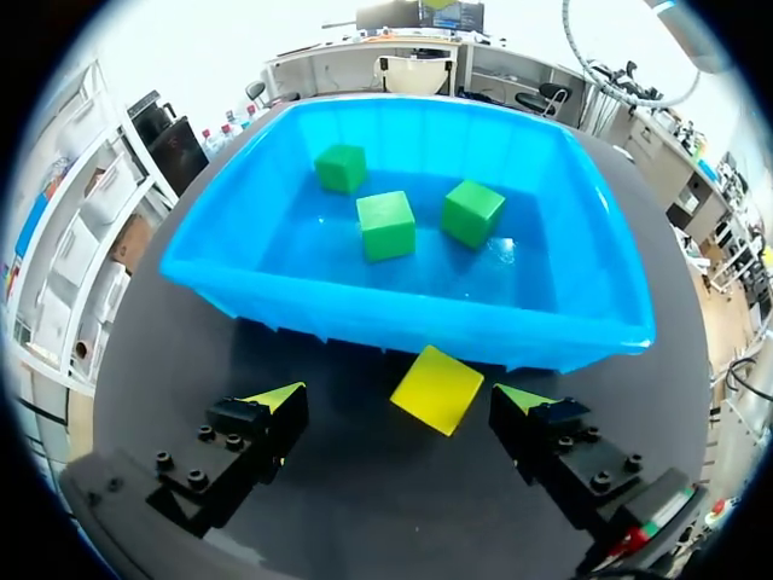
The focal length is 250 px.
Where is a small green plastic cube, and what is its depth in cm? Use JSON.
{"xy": [388, 224], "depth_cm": 13.5}
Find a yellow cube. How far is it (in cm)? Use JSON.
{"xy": [439, 387], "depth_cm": 10.0}
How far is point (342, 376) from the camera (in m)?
0.133
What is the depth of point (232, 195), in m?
0.122
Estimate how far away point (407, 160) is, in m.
0.191
